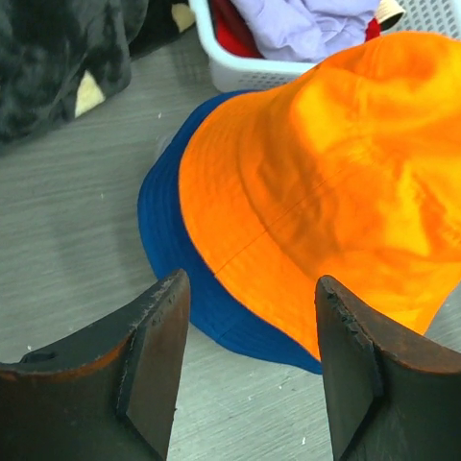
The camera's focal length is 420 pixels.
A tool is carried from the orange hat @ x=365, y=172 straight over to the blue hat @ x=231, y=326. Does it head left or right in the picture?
left

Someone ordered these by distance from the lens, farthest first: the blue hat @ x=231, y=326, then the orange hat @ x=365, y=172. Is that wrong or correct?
correct

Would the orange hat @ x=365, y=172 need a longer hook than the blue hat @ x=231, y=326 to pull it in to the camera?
no

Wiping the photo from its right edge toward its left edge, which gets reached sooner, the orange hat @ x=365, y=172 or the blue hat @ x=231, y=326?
the orange hat

